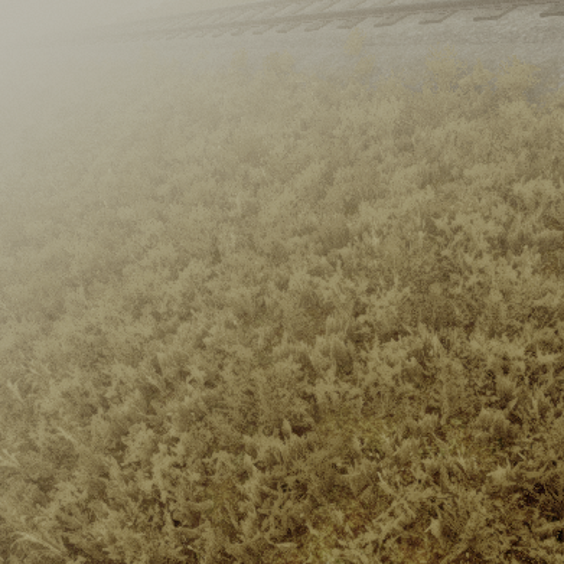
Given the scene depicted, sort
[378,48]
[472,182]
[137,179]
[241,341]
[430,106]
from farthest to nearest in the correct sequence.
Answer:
[378,48] → [137,179] → [430,106] → [472,182] → [241,341]

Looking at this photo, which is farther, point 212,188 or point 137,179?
point 137,179

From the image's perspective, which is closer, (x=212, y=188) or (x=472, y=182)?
(x=472, y=182)

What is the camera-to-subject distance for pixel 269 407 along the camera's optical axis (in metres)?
4.39

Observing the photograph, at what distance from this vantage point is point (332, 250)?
6.12 m

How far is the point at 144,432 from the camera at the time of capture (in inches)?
176

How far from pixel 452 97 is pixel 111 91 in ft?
41.2

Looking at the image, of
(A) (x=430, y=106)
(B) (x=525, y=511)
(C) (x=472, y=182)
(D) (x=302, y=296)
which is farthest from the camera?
(A) (x=430, y=106)

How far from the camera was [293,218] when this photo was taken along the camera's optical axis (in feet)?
23.1

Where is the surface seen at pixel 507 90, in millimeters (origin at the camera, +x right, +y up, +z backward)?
(3147, 2652, -7603)

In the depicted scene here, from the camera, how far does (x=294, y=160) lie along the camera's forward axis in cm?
839

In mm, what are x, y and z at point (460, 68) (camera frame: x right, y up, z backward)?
(2908, 3471, -8854)

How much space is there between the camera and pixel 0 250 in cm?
879

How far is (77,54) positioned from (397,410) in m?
29.3

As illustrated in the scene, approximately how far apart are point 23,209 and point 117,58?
43.8 ft

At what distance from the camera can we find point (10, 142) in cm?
1687

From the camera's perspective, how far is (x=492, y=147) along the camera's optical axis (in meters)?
6.69

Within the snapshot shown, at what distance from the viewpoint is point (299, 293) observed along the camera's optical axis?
5899 millimetres

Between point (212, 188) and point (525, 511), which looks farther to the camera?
point (212, 188)

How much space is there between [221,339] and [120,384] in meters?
1.42

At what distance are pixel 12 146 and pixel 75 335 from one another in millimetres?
13735

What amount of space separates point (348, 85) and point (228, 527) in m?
8.68

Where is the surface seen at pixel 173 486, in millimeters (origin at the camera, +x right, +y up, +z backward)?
(-1018, -1927, -4009)
